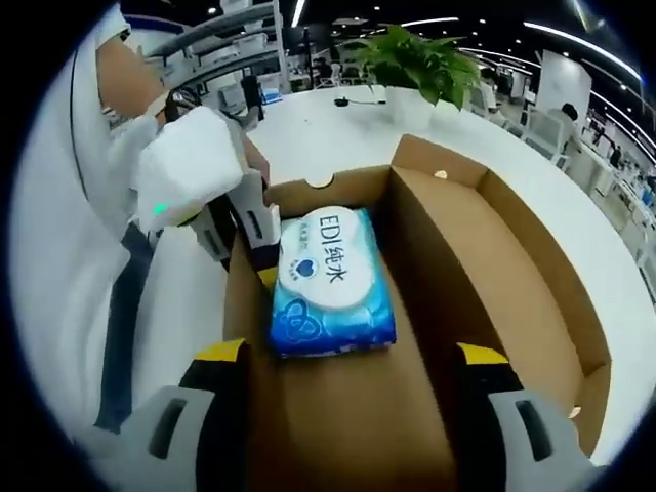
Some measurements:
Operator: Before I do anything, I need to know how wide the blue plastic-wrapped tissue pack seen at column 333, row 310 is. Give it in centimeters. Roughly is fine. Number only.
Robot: 9
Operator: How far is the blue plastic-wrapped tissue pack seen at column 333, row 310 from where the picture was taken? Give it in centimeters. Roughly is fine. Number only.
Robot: 15
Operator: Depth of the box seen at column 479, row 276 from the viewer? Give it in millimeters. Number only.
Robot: 123
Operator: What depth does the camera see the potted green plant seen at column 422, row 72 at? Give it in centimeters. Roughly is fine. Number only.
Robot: 38
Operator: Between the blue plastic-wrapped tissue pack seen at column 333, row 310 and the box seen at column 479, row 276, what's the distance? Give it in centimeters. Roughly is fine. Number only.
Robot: 10
